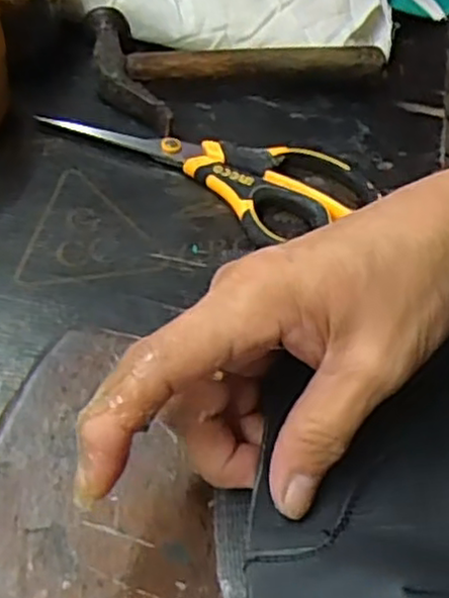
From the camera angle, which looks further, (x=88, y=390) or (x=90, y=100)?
(x=90, y=100)

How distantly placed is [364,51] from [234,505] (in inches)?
13.01

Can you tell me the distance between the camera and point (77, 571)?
23.7cm

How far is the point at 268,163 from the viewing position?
0.415 meters

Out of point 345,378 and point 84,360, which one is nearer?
point 345,378

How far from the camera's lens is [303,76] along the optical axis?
0.469m

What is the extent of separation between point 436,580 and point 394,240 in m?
0.104

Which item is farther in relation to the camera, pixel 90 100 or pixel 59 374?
pixel 90 100

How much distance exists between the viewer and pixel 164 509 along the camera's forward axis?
0.257 meters

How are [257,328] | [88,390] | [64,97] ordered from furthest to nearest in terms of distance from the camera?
[64,97] → [88,390] → [257,328]

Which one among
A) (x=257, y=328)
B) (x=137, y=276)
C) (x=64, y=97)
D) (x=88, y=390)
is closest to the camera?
(x=257, y=328)

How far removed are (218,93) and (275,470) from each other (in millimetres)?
299

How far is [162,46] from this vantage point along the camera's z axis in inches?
19.32

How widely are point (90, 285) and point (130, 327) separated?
3.4cm

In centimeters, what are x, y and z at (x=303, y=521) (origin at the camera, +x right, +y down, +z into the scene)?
(2.7, 7.7, 24.1)

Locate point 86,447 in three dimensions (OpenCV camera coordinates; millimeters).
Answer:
(-42, 45, 209)

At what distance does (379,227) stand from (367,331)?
3.6 cm

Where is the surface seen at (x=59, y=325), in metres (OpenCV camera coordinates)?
(-0.078, 0.013, 0.331)

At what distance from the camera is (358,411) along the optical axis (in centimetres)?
23.0

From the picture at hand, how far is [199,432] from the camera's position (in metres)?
0.241

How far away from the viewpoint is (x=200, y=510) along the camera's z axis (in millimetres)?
260

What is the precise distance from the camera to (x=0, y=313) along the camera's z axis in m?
0.332

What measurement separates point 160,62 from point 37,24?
0.078 m
